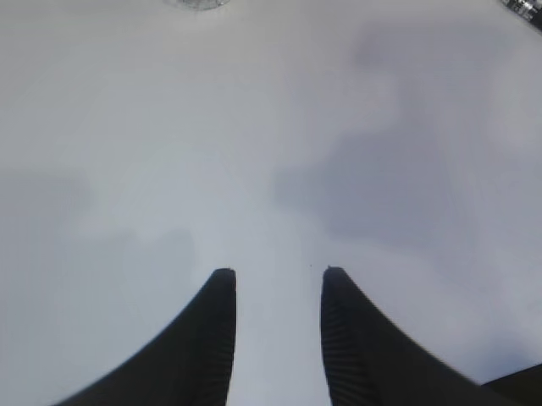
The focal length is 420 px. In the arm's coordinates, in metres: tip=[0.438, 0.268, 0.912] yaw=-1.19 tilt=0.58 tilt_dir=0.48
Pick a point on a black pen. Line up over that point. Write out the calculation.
Black pen: at (528, 14)
Where the gripper would land: (290, 287)
Offset right in the image ~ 0.151 m
Offset up in the image ~ 0.173 m
Image right, in the arm's axes = (cos(yaw), sin(yaw)) = (cos(-1.19), sin(-1.19)) = (0.372, -0.928)
Image up, in the arm's axes = (-sin(yaw), cos(yaw)) = (0.928, 0.372)
Move = offset right * image right + offset up * image up = 0.151 * (0.372, -0.928) + 0.173 * (0.928, 0.372) = (0.217, -0.076) m
Target = tip + move = (0.438, 0.268) + (0.217, -0.076) = (0.655, 0.192) m
Distance to move = sqrt(0.217**2 + (-0.076)**2) = 0.230 m
Lined up before moving (within 0.02 m)? 0.230 >= 0.02, so no
